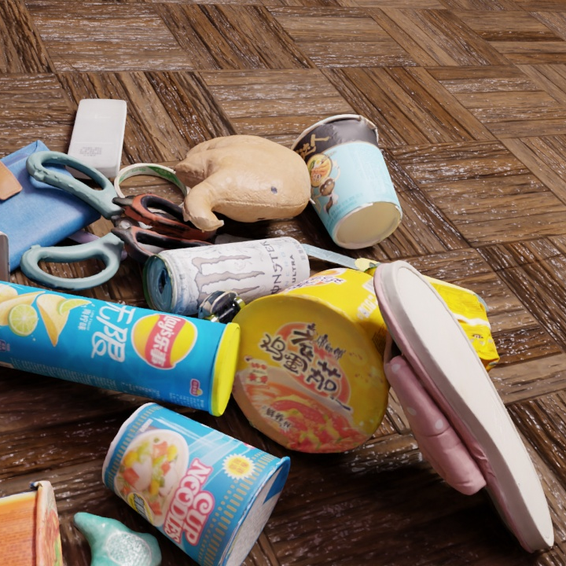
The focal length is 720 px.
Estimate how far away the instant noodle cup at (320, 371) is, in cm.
59.9
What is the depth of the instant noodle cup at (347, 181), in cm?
80.1
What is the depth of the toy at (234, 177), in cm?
72.6
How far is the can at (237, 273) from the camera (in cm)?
64.6
